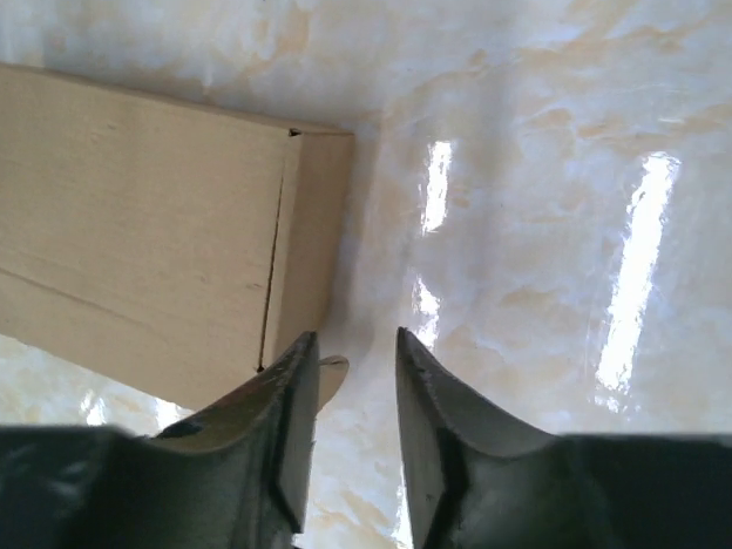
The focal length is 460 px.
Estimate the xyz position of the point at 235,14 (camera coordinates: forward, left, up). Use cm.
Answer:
(20.0, 5.7, 11.3)

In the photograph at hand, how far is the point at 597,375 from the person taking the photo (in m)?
0.19

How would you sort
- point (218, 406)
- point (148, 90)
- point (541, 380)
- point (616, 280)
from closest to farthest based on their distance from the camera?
point (218, 406) → point (616, 280) → point (541, 380) → point (148, 90)

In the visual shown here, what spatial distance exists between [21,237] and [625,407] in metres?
0.27

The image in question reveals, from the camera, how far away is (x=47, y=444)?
0.108ft

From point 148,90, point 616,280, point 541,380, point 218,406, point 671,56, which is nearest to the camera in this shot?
point 218,406

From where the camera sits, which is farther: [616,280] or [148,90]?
[148,90]

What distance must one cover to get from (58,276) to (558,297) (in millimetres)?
214

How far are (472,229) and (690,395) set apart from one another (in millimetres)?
107

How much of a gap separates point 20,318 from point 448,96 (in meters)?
0.22

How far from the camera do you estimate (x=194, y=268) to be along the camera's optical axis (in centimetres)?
17.3

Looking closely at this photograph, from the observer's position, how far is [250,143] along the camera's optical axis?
0.505 feet

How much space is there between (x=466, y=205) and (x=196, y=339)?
120mm

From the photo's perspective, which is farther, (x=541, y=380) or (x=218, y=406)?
(x=541, y=380)

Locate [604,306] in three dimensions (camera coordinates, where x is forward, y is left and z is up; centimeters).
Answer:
(17.9, -9.4, -1.3)

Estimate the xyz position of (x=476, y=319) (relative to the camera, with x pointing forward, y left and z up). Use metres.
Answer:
(0.198, -0.048, -0.020)

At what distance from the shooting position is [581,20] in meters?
0.16

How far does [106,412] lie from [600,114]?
324 mm

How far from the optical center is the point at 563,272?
0.595ft

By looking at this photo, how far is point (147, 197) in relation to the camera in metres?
0.17

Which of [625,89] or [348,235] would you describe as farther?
[348,235]

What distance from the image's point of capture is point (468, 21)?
17.0cm

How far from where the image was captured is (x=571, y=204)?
174 millimetres
